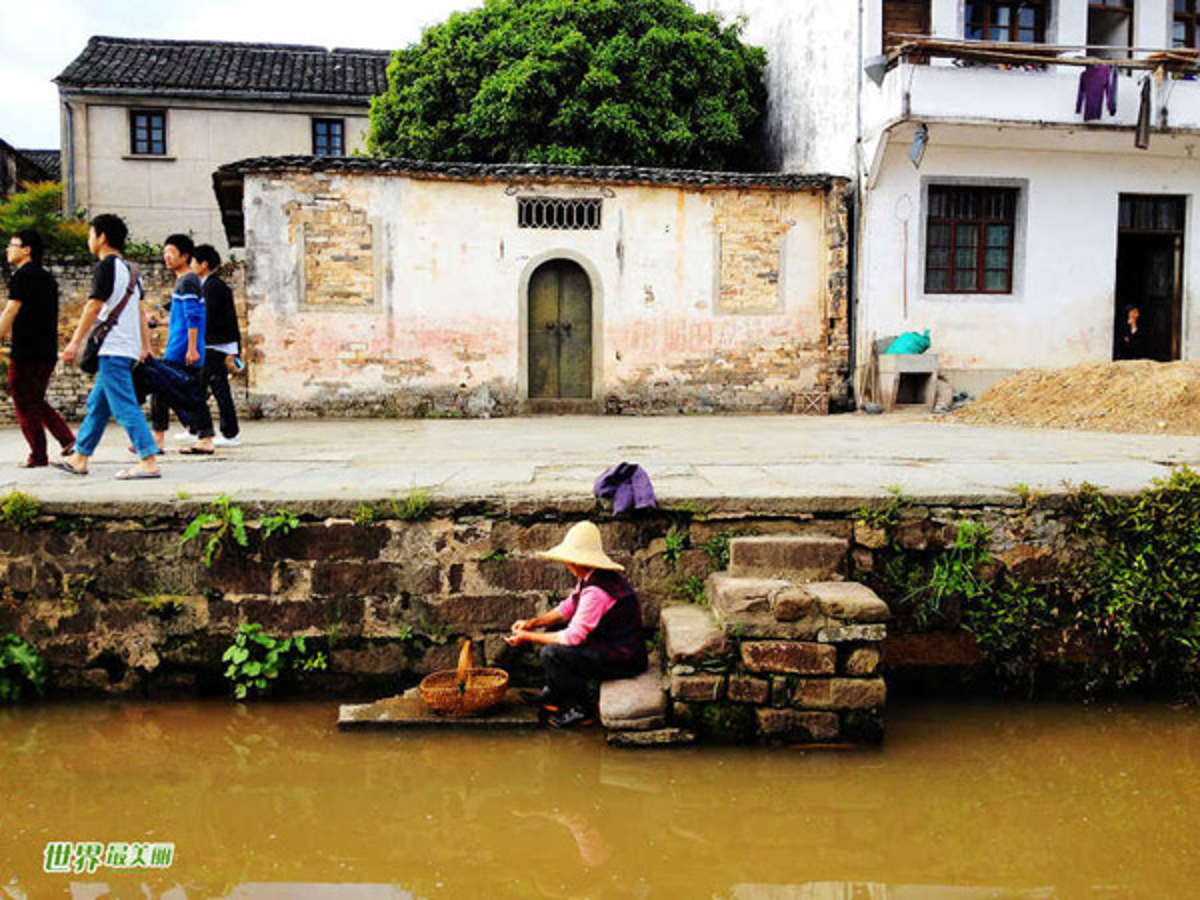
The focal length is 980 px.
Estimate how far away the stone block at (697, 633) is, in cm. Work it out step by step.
Opposite edges: (662, 636), (726, 636)
True size ≈ 27.0 cm
Size in pixels = 726 - 662 = 64 px
Distance = focal length · true size / size in pixels = 980 · 27.0 / 64 = 413.4 cm
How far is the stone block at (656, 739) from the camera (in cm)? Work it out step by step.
Opposite edges: (606, 741), (695, 736)
True size ≈ 36.8 cm
Size in pixels = √((695 - 606)² + (741 - 736)²) = 89 px
Distance = focal length · true size / size in pixels = 980 · 36.8 / 89 = 405.2 cm
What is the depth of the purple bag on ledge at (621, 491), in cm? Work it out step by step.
Opposite edges: (592, 489), (654, 489)
True size ≈ 29.9 cm
Size in pixels = 654 - 592 = 62 px
Distance = focal length · true size / size in pixels = 980 · 29.9 / 62 = 472.6 cm
